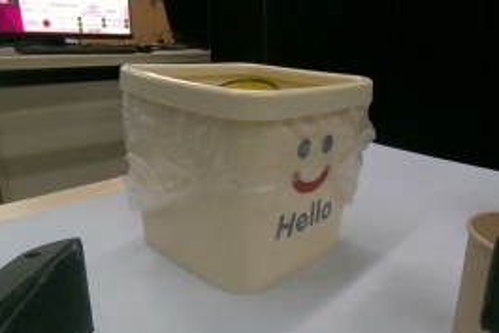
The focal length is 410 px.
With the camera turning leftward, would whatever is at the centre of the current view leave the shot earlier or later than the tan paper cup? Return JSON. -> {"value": "later"}
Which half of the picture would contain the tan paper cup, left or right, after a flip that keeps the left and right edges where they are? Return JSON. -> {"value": "right"}
